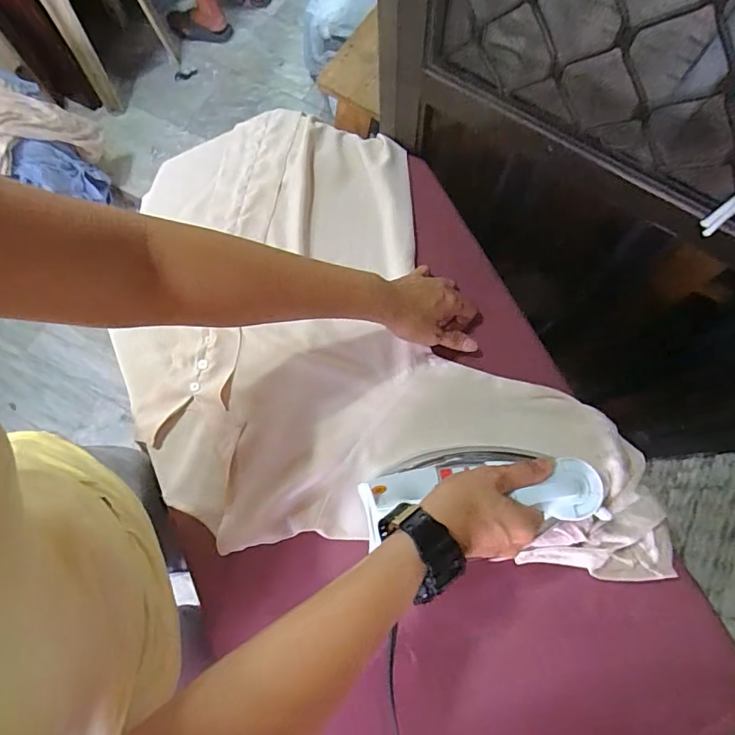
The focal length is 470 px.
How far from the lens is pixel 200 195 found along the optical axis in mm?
613

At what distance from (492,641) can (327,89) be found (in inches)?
45.23

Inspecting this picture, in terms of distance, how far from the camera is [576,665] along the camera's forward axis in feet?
1.48

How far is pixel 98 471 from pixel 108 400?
40.63 inches

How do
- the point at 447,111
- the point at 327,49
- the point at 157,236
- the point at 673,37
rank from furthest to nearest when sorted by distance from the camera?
the point at 327,49 > the point at 447,111 > the point at 673,37 > the point at 157,236

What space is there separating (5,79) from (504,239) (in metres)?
1.40

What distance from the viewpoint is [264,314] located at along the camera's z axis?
15.80 inches

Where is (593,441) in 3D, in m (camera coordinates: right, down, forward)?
(0.237, 0.077, 0.496)

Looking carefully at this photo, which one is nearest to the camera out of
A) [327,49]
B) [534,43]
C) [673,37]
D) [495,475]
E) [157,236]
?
[157,236]

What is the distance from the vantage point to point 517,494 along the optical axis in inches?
15.18

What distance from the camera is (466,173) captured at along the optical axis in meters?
0.63

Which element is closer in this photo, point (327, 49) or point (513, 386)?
point (513, 386)

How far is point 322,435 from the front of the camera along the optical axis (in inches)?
20.88

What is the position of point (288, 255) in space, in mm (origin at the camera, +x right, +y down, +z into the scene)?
(-69, -97, 410)

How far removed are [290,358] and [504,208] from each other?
0.35m

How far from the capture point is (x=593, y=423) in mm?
500

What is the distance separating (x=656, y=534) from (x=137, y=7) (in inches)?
78.72

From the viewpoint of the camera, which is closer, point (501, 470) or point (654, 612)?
point (501, 470)

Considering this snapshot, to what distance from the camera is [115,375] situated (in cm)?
139.0

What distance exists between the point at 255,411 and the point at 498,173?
0.42 metres

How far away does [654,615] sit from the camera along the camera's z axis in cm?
46.9

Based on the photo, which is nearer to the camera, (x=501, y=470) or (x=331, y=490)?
(x=501, y=470)

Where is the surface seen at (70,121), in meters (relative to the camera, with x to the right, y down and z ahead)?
(-0.798, -0.661, 1.272)
